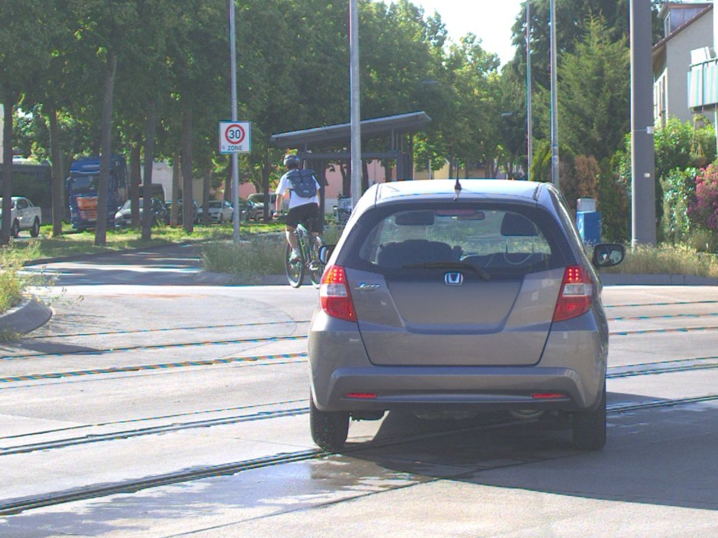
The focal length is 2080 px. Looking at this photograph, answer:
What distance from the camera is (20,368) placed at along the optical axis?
55.0 ft

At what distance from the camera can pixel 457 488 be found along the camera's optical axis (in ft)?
35.3

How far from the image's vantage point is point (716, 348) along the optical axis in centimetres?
1833

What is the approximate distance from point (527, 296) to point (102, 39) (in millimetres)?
46278

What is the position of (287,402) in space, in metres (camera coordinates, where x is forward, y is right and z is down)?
(14.39, -0.50, 0.92)

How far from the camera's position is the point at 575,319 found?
36.1 ft

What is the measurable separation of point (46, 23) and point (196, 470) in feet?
143

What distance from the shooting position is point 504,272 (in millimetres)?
12357

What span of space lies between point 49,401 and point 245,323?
6843 mm

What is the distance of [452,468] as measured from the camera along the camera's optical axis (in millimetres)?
11271

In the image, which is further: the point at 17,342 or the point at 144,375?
the point at 17,342

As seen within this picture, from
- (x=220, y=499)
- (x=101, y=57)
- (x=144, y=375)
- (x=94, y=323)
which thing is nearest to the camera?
(x=220, y=499)

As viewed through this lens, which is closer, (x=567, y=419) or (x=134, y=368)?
(x=567, y=419)

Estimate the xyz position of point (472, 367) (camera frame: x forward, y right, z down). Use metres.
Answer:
(10.84, 0.59, 0.51)

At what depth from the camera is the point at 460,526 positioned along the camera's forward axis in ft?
30.7

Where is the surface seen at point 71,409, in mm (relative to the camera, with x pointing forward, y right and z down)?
(14020, -1931, 933)

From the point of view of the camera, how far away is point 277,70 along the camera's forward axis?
222 ft

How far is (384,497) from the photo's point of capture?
1039 cm

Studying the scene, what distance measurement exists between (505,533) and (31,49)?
43617 mm

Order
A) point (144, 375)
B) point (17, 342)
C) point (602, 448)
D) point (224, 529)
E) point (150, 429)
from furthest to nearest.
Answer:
point (17, 342)
point (144, 375)
point (150, 429)
point (602, 448)
point (224, 529)

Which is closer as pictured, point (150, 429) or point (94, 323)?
point (150, 429)

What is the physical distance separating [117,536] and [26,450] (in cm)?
306

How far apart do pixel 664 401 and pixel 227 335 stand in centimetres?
644
